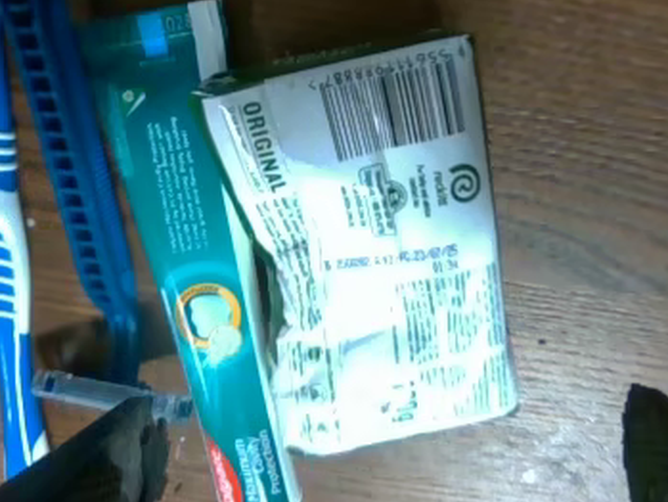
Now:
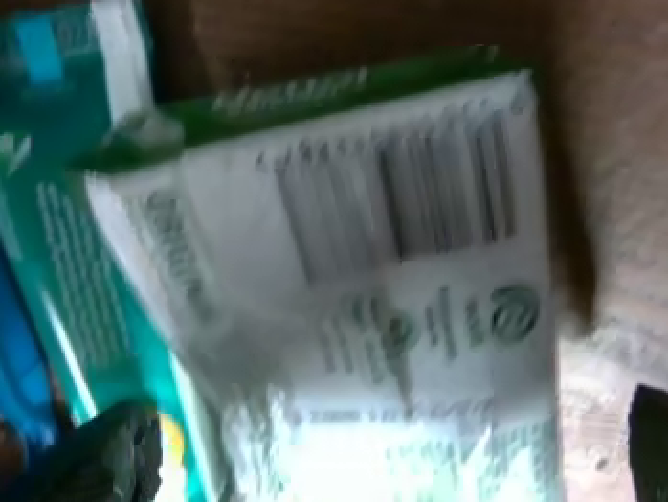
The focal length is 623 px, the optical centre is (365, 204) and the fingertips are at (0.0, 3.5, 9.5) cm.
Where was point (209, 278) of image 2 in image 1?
[279, 158]
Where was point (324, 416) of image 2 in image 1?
[345, 263]
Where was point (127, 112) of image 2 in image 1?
[211, 73]
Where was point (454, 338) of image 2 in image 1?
[428, 200]
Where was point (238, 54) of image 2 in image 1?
[281, 38]
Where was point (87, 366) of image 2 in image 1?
[173, 255]
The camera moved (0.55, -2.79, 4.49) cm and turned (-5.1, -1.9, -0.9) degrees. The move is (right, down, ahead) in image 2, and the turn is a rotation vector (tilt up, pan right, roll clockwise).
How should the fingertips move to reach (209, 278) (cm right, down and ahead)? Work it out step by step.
Match in image 1: (279, 158)
Lens distortion: small
Without the rotation = (279, 158) rotated by (5.1, 1.9, 0.9) degrees = (300, 101)
Disparity in y = 101 − 278 = -177 px
Pixels from centre = 101 − 204 = -103 px
Depth = (focal length × move down − pixels from centre × move ahead) ÷ disparity = (623 × (-2.79) − (-103) × 4.49) ÷ (-177) = (-1738.17 − (-462.47)) ÷ (-177) = -1275.7 ÷ (-177) = 7.2 cm
Right of the camera = (x − centre x) × depth ÷ focal length = (209 − 365) × 7.2 ÷ 623 = -1.8 cm
Down from the camera = (y − centre y) × depth ÷ focal length = (278 − 204) × 7.2 ÷ 623 = 0.9 cm
From the fingertips = (right, down, depth) − fingertips = (-1.8, 0.9, 7.2) − (0.0, 3.5, 9.5) = (-1.8, -2.6, -2.3) cm
Would closing now pinch that exact spot? no
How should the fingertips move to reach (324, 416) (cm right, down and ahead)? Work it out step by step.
Match in image 1: (345, 263)
Lens distortion: small
Without the rotation = (345, 263) rotated by (5.1, 1.9, 0.9) degrees = (365, 207)
Disparity in y = 207 − 416 = -209 px
Pixels from centre = 207 − 204 = 3 px
Depth = (focal length × move down − pixels from centre × move ahead) ÷ disparity = (623 × (-2.79) − 3 × 4.49) ÷ (-209) = (-1738.17 − 13.47) ÷ (-209) = -1751.64 ÷ (-209) = 8.4 cm
Right of the camera = (x − centre x) × depth ÷ focal length = (324 − 365) × 8.4 ÷ 623 = -0.6 cm
Down from the camera = (y − centre y) × depth ÷ focal length = (416 − 204) × 8.4 ÷ 623 = 2.9 cm
From the fingertips = (right, down, depth) − fingertips = (-0.6, 2.9, 8.4) − (0.0, 3.5, 9.5) = (-0.6, -0.6, -1.1) cm
Would closing now pinch that exact spot? maybe
